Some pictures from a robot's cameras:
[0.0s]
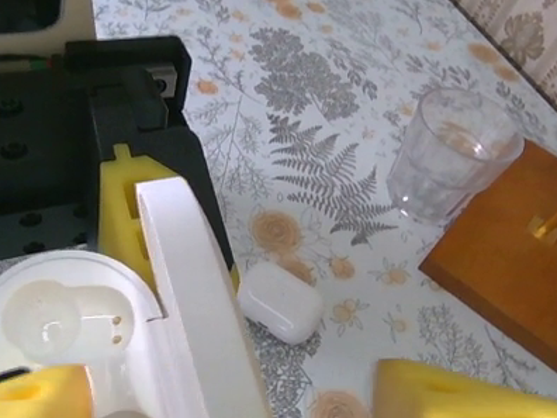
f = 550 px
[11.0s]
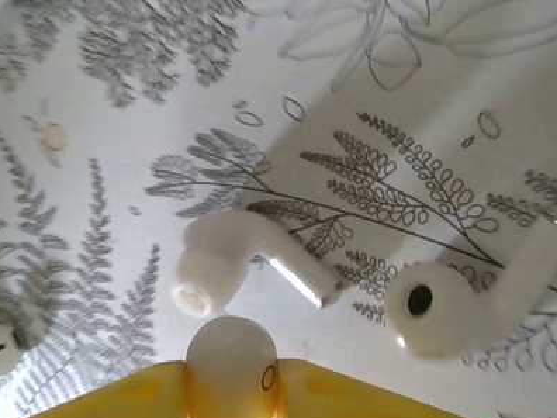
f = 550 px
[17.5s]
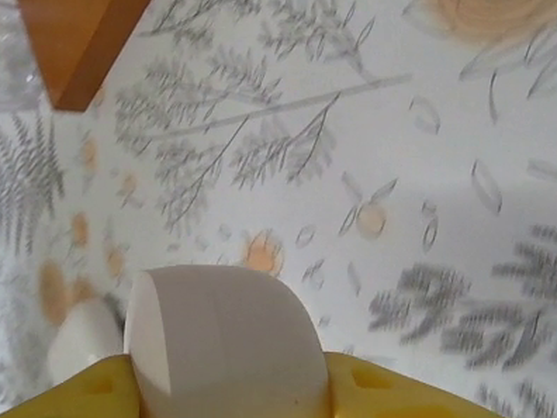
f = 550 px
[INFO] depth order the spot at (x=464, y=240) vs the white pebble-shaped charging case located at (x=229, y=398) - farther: The spot at (x=464, y=240).
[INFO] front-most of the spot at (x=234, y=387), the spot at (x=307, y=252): The spot at (x=234, y=387).
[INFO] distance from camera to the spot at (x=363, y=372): 8.7 centimeters.
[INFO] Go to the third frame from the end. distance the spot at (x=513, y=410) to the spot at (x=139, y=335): 6.5 centimeters.
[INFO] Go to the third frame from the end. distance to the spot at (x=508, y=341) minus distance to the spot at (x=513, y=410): 34.9 centimeters.
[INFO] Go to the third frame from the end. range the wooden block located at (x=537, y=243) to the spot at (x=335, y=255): 17.2 centimeters.
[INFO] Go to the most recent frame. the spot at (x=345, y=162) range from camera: 16.8 centimeters.
